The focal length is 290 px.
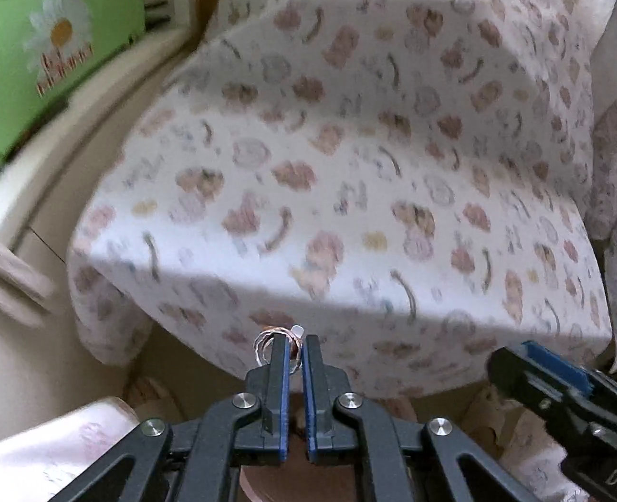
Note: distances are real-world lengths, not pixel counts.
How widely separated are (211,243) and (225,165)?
0.239ft

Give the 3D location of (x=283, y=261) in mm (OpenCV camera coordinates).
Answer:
(-16, 7, 183)

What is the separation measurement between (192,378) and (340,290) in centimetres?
45.8

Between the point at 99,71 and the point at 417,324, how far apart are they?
0.46m

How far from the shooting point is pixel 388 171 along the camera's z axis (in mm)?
244

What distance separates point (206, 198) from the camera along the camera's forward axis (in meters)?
0.20

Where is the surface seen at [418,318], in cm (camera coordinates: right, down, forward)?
(7.3, 4.4, 18.0)

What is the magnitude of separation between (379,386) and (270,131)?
0.913 ft

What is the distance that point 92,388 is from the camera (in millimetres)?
302

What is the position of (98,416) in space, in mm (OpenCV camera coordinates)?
(-194, 152, 187)

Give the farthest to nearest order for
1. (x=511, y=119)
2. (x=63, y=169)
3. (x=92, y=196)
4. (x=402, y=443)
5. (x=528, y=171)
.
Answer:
(x=528, y=171), (x=511, y=119), (x=63, y=169), (x=92, y=196), (x=402, y=443)

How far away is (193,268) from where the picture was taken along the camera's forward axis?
17.1 centimetres

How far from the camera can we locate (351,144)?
0.26 meters

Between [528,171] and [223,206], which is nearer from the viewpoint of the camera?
[223,206]

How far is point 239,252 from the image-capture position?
18.1 cm

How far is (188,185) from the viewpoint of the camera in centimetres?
20.4

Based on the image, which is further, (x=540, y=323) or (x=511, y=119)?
(x=511, y=119)

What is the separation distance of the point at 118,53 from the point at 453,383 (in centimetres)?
62.8

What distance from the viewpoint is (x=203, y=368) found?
0.51 m

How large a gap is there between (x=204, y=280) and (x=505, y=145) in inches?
14.59

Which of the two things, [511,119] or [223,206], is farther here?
[511,119]

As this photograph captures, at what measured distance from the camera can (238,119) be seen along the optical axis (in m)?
0.25

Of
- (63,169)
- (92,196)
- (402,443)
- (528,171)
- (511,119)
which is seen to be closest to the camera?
(402,443)
